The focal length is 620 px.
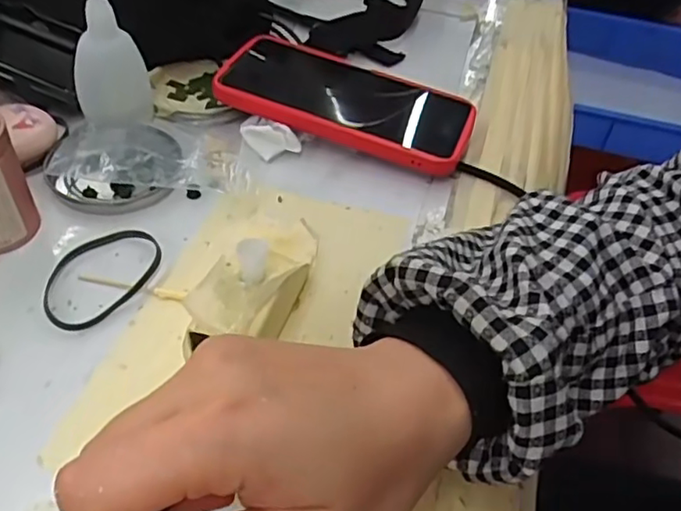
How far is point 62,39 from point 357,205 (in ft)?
0.76

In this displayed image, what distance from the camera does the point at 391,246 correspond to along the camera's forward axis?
1.162ft

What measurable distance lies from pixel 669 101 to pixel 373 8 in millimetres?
837

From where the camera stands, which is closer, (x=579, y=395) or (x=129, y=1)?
(x=579, y=395)

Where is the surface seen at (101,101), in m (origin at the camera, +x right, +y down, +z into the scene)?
(-0.152, -0.097, 0.397)

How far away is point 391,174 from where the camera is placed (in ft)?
1.32

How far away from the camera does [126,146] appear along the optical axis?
1.323 feet

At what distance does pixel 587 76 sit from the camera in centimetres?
115.4

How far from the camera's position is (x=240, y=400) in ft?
0.55

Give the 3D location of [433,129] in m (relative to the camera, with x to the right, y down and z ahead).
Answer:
(0.059, -0.081, 0.407)

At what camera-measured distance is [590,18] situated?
126.3cm

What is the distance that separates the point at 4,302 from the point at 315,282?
15.7 cm

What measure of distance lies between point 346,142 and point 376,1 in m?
0.19

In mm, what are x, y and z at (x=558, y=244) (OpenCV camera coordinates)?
(95, -4, 272)

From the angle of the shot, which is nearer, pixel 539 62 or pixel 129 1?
pixel 129 1

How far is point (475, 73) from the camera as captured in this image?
502mm

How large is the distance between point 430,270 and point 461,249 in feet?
0.23

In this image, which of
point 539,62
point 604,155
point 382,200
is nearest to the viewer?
point 382,200

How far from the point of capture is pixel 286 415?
0.17 meters

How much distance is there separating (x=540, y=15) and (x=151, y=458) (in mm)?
551

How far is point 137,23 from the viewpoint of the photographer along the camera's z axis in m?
0.46

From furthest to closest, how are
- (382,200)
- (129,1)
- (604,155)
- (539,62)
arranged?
1. (604,155)
2. (539,62)
3. (129,1)
4. (382,200)

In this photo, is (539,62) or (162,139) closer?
(162,139)
